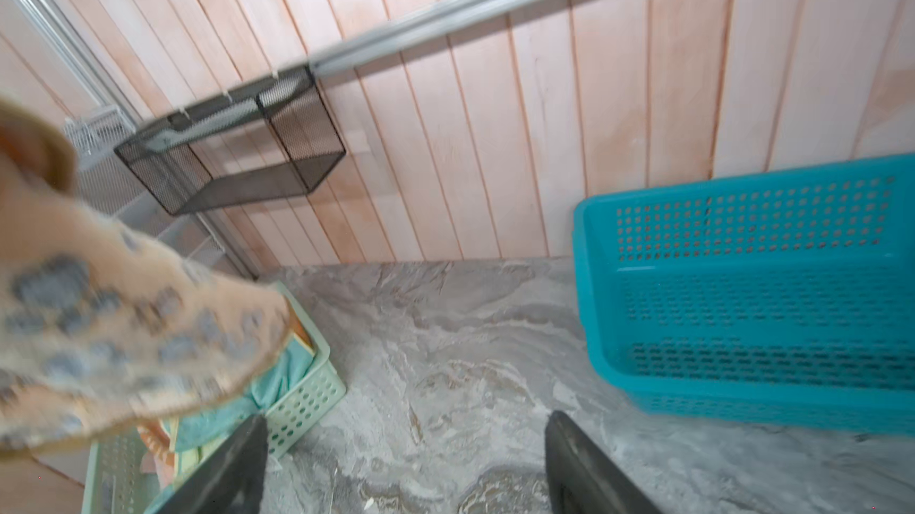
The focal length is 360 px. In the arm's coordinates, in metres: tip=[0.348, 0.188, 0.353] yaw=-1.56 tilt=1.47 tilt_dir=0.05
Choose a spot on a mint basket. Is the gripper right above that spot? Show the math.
Mint basket: pixel (306, 402)
Where the gripper would land: below the image
Offset right in the image ~ -0.250 m
Offset up in the image ~ 0.235 m
Image right, in the arm's axes = (cos(yaw), sin(yaw)) = (cos(-1.56), sin(-1.56)) = (0.011, -1.000)
Image up, in the arm's axes = (-sin(yaw), cos(yaw)) = (1.000, 0.011)
Move = offset right * image right + offset up * image up = -0.250 * (0.011, -1.000) + 0.235 * (1.000, 0.011) = (0.232, 0.253) m
Goal = tip + move = (0.348, 0.188) + (0.232, 0.253) = (0.580, 0.441) m
Distance to move = sqrt(0.232**2 + 0.253**2) = 0.343 m
Lined up (within 0.02 m)? 0.343 >= 0.02, so no
